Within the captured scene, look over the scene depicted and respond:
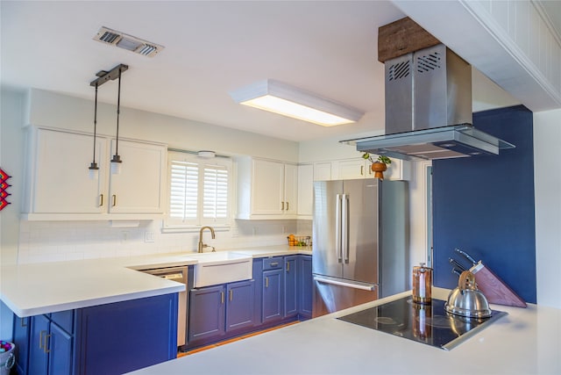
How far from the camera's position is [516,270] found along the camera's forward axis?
2260 mm

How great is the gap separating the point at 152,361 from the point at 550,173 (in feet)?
8.57

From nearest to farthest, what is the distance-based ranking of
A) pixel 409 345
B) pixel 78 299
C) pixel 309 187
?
pixel 409 345 → pixel 78 299 → pixel 309 187

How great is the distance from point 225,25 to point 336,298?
3071mm

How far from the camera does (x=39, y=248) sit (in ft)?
10.6

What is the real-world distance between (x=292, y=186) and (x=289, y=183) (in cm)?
7

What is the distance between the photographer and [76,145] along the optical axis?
3221 millimetres

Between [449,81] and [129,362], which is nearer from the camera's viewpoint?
[449,81]

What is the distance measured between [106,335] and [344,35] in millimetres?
2120

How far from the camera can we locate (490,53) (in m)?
1.39

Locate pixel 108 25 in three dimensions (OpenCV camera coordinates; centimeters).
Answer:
(-88, -83, 195)

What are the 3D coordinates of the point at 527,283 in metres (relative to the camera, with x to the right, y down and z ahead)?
(1.44, 0.56, 2.21)

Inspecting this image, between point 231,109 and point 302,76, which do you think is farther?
point 231,109

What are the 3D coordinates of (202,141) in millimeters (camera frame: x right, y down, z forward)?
(-855, -497, 4145)

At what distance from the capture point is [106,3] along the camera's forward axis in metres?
1.73

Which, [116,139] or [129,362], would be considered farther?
[116,139]

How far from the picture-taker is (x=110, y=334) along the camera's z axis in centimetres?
219

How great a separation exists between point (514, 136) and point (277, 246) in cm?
334

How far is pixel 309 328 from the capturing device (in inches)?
65.3

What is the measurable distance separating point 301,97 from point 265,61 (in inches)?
24.0

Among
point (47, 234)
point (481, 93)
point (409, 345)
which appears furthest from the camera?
point (47, 234)

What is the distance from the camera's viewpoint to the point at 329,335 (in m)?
1.57

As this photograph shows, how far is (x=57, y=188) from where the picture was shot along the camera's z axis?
3102mm
